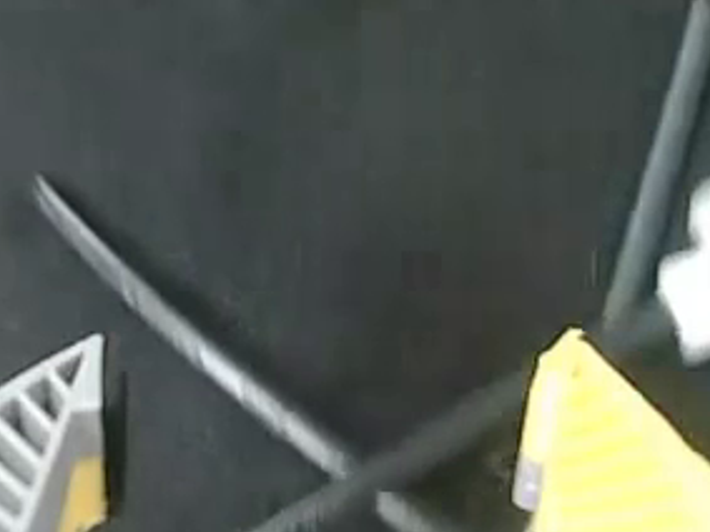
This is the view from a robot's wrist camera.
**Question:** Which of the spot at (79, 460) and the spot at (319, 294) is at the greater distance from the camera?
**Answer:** the spot at (319, 294)

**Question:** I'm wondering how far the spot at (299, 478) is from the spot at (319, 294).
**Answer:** approximately 2.7 cm

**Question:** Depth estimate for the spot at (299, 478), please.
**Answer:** approximately 17.3 cm

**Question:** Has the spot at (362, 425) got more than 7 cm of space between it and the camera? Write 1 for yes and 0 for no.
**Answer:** 1

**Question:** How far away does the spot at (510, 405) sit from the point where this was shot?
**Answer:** approximately 17.4 cm

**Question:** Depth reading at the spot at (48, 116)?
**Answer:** approximately 17.6 cm

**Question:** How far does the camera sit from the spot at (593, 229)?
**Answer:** approximately 17.5 cm

